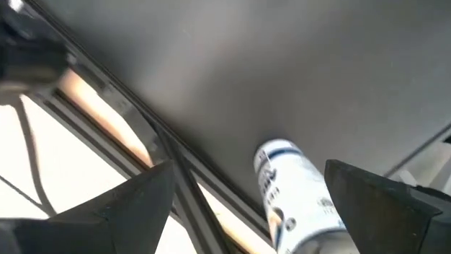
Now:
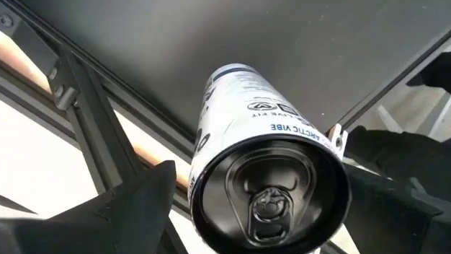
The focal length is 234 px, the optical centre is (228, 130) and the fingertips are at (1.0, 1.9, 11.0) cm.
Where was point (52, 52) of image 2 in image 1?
[152, 130]
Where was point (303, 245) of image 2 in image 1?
out of view
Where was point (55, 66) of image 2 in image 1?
[154, 141]
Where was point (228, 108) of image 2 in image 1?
[302, 199]
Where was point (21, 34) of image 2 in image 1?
[130, 114]
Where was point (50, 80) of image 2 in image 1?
[150, 152]
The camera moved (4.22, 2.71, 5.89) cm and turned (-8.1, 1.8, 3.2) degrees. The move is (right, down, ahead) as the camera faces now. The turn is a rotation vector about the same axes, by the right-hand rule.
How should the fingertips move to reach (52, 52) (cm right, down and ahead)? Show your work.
Match in image 1: (152, 130)
Lens distortion: small
Without the rotation = (152, 130) rotated by (8.1, -1.8, -3.2) degrees = (142, 101)
Parallax in x = 142 - 52 = 90 px
Pixels from centre = 142 - 228 = -86 px
Depth = (focal length * move right - pixels from centre * move ahead) / parallax = (234 * 4.22 - (-86) * 5.89) / 90 = (987.48 - (-506.54)) / 90 = 1494.02 / 90 = 16.6 cm
Right of the camera: about -12.7 cm
Down from the camera: about -5.6 cm
Offset = (right, down, depth) - fingertips = (-12.7, -5.6, 16.6) - (1.0, 1.9, 11.0) = (-13.7, -7.5, 5.6) cm
Between the fingers? no
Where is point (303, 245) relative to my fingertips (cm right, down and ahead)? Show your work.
Match in image 1: out of view, so can't triangulate
Depth: about 9.0 cm
Right of the camera = (x - centre x) * depth / focal length = (303 - 228) * 9.0 / 234 = 2.9 cm
Down from the camera = (y - centre y) * depth / focal length = (245 - 130) * 9.0 / 234 = 4.4 cm
Offset = (right, down, depth) - fingertips = (2.9, 4.4, 9.0) - (1.0, 1.9, 11.0) = (1.9, 2.5, -2.0) cm
Between the fingers? maybe
